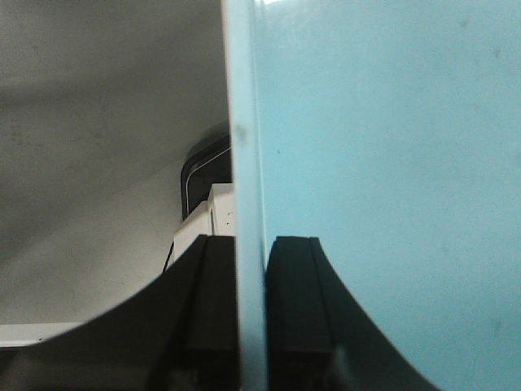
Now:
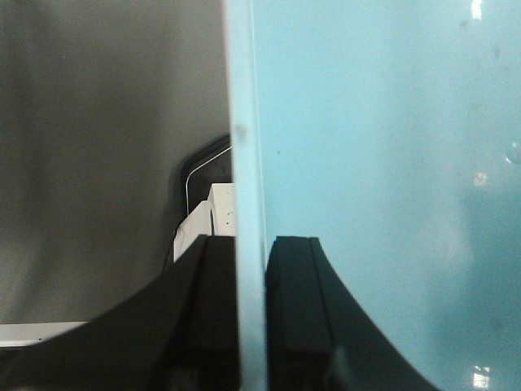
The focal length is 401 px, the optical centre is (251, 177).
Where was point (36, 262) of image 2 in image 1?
[37, 262]
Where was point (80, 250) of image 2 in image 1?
[80, 250]
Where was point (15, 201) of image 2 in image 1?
[17, 201]
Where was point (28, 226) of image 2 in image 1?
[29, 225]
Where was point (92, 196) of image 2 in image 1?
[93, 196]
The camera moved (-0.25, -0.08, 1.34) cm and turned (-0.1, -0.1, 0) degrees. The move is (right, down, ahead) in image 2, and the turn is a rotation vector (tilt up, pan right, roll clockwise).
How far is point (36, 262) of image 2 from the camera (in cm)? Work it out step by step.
Same point in image 1: (37, 262)
Lens distortion: small
With the camera's turn undone = (37, 262) rotated by (0.1, 0.1, 0) degrees = (38, 261)
Shift in x = 38 - 36 = 2 px, too small to triangulate
Estimated depth ≈ 102.0 cm
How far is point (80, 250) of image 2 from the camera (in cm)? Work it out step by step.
Same point in image 1: (80, 250)
Lens distortion: small
With the camera's turn undone = (80, 250) rotated by (0.1, 0.1, 0) degrees = (81, 249)
Shift in x = 81 - 80 = 1 px, too small to triangulate
Estimated depth ≈ 101.9 cm
